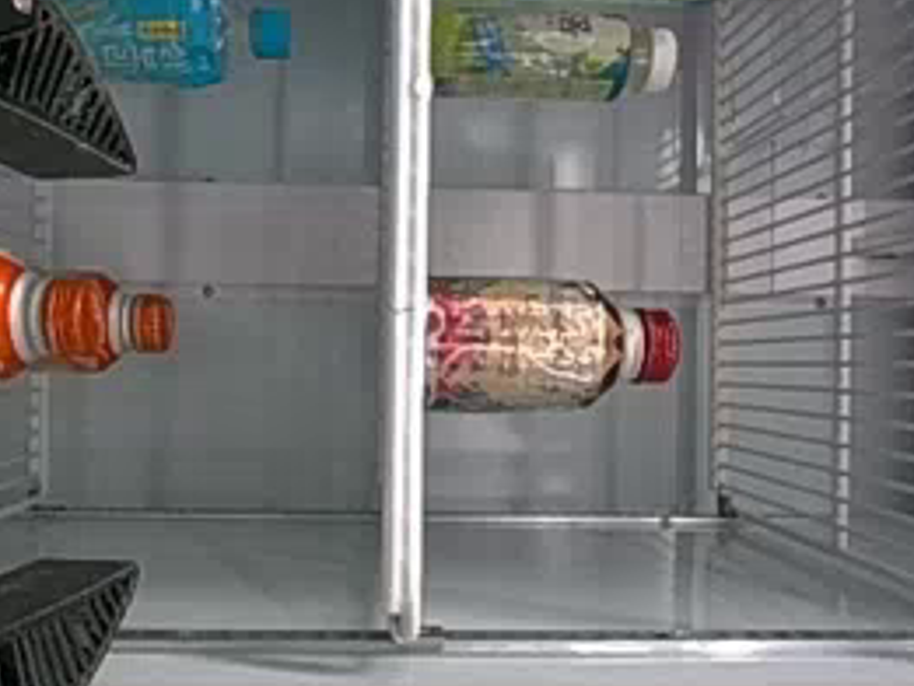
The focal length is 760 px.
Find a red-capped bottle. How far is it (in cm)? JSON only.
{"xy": [534, 344], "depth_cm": 35.1}
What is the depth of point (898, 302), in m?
0.652
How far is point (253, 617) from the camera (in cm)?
36.7
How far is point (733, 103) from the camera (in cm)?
62.6
